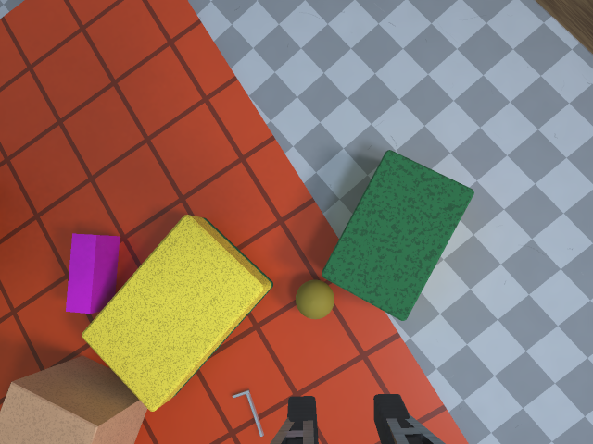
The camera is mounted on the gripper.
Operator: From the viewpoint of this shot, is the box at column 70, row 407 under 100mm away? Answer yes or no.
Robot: No.
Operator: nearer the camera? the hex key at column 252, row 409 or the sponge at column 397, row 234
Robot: The sponge.
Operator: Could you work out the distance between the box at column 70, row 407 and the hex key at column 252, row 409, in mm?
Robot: Around 116mm.
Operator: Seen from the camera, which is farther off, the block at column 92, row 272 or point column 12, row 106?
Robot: Point column 12, row 106.
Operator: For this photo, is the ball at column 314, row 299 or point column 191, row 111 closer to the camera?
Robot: The ball at column 314, row 299.
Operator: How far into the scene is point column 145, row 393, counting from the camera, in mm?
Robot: Around 295mm.
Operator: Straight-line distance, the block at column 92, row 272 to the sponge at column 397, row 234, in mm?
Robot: Around 210mm.
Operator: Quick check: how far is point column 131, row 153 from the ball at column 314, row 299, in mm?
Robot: Around 183mm.
